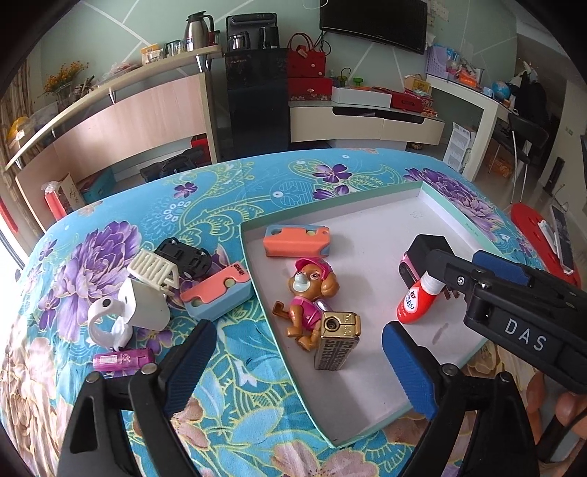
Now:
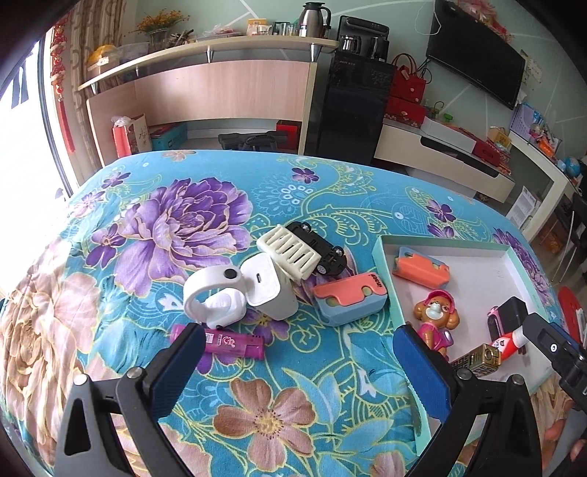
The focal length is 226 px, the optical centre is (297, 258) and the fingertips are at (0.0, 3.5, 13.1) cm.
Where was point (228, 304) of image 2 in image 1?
[120, 328]
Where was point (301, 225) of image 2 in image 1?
[170, 240]
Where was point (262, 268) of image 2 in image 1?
[126, 290]
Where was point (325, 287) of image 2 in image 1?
[190, 290]
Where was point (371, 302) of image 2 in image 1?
[234, 292]
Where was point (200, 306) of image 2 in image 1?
[107, 335]
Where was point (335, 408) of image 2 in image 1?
[219, 402]
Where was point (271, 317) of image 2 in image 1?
[156, 330]
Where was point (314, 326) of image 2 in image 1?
[192, 328]
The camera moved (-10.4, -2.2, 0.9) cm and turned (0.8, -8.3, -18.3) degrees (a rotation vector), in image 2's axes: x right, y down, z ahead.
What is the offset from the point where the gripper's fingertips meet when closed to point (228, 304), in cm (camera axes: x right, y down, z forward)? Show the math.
Match in image 1: (120, 328)
Lens distortion: too large to triangulate
Depth by eye ≈ 17.7 cm
Right of the camera ≈ -5.8 cm
Down from the camera ≈ 3.8 cm
Offset = (right, down, depth) - fingertips = (-5.8, 3.8, 17.7) - (0.0, 3.5, 13.1) = (-5.8, 0.3, 4.6) cm
If I closed now, would that point be between the fingertips? no
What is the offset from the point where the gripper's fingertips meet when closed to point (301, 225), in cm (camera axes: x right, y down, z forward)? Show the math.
Match in image 1: (170, 240)
Lens distortion: too large to triangulate
Depth by eye ≈ 24.3 cm
Right of the camera = (x - centre x) · depth / focal length = (301 - 297) · 24.3 / 226 = 0.4 cm
Down from the camera = (y - centre y) · depth / focal length = (225 - 258) · 24.3 / 226 = -3.5 cm
Offset = (right, down, depth) - fingertips = (0.4, -3.5, 24.3) - (0.0, 3.5, 13.1) = (0.4, -7.0, 11.2) cm
If I closed now, would that point be between the fingertips? no
